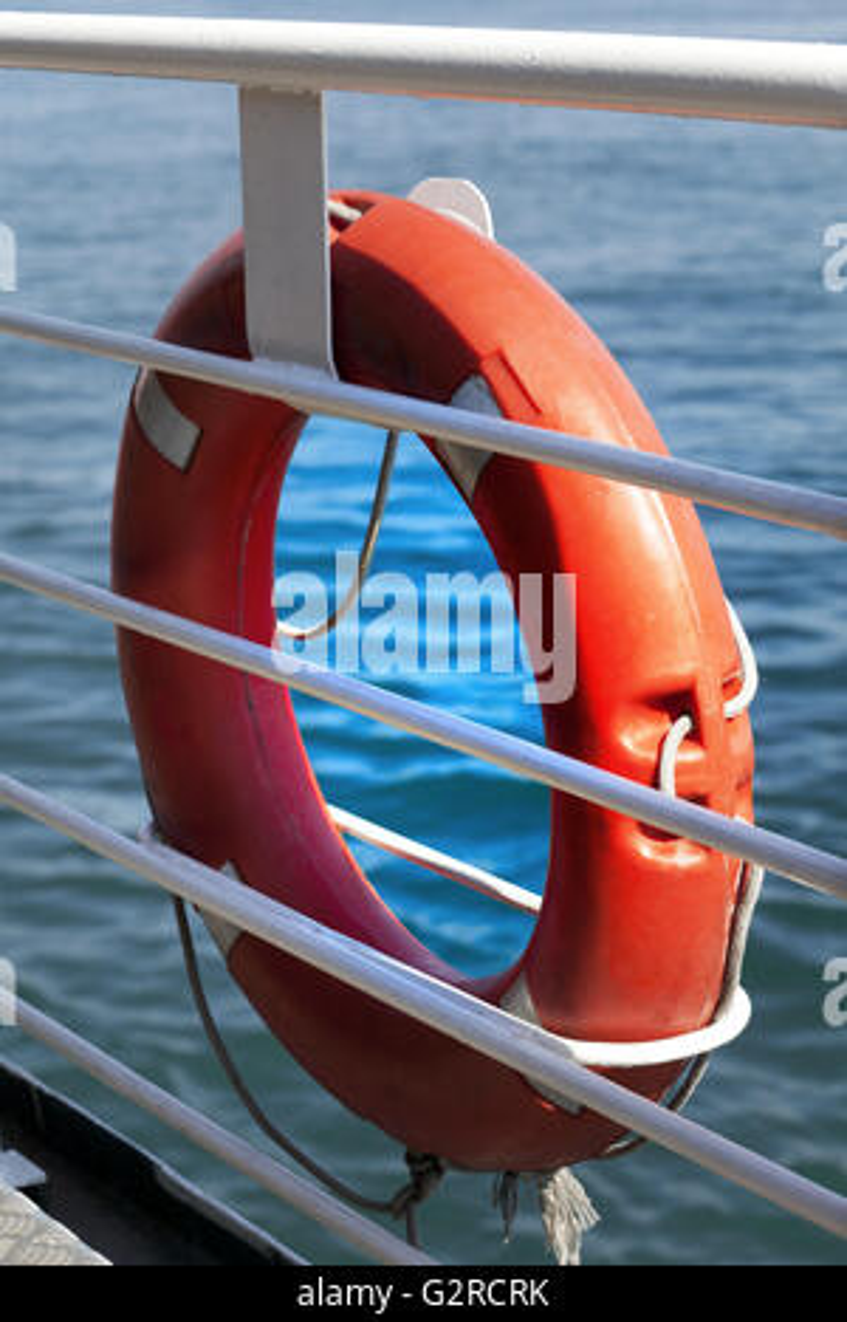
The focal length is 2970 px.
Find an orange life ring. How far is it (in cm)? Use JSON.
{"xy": [614, 718], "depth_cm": 218.9}
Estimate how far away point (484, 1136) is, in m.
2.36
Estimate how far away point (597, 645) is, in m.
2.17
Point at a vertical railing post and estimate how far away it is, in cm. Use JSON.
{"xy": [286, 227], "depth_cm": 200.9}
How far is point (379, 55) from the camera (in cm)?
179.8
